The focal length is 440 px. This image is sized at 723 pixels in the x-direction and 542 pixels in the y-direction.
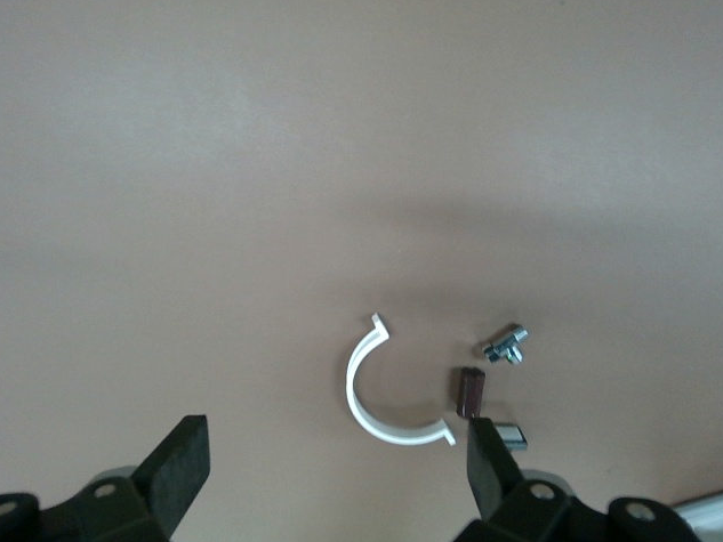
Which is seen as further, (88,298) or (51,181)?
(88,298)

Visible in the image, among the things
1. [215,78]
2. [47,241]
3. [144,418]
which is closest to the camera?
[215,78]

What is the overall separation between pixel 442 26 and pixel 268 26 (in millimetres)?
185

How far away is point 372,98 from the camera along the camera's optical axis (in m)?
0.490

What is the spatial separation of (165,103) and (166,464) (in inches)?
18.19

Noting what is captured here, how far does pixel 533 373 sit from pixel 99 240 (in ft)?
1.839

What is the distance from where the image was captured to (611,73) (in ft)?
1.618

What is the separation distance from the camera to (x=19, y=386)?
551 mm

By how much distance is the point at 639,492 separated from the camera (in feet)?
2.062

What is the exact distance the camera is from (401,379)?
570 mm

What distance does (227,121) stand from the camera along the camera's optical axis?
489 millimetres

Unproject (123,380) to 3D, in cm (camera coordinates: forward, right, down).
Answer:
(55.5, -29.9, 13.8)

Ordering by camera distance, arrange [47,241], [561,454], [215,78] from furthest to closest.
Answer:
[561,454] > [47,241] > [215,78]

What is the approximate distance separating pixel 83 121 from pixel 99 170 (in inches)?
2.09

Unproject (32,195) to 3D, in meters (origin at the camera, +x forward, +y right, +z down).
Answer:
(0.499, -0.371, -0.085)

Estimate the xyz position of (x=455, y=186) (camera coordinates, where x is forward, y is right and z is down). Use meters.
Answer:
(0.516, 0.109, -0.098)

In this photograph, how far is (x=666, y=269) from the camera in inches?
21.67

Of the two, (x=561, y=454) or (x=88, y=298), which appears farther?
(x=561, y=454)

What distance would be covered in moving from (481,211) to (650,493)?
49.3cm

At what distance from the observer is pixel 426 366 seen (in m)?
0.567

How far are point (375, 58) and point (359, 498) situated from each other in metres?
0.562

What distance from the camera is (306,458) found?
0.591 m

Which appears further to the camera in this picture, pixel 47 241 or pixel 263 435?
pixel 263 435
